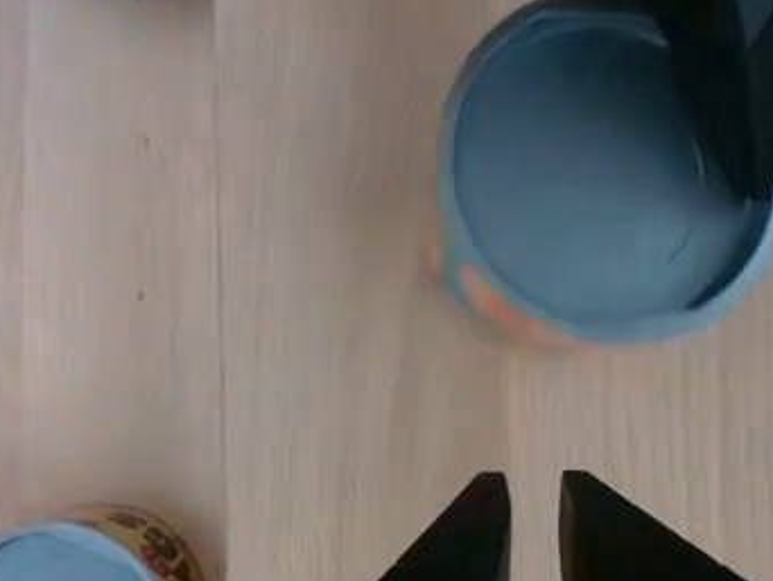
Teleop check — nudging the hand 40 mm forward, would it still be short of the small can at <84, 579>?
Yes.
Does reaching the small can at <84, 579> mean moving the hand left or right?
Left.
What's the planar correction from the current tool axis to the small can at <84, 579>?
112 mm to the left; 65 mm down.
